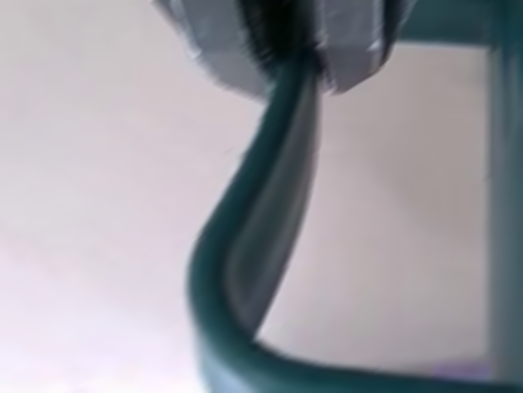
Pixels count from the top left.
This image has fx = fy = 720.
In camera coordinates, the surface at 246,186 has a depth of seven centimetres.
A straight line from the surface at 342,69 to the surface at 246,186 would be two centimetres long.
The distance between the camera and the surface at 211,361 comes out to six centimetres.
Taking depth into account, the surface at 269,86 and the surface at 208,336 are three centimetres apart.
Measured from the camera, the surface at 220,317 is six centimetres away.
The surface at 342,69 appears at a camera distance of eight centimetres.
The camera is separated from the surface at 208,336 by six centimetres.
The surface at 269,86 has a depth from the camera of eight centimetres.
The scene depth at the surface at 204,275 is seven centimetres.
